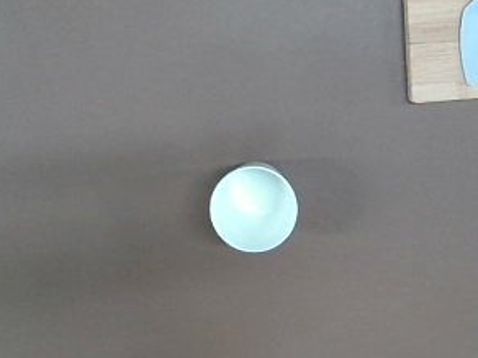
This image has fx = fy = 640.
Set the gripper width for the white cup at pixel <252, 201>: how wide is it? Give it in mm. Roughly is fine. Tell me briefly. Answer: About 77 millimetres.
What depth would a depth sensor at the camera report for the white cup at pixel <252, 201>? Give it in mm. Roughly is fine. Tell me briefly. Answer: Close to 581 millimetres.
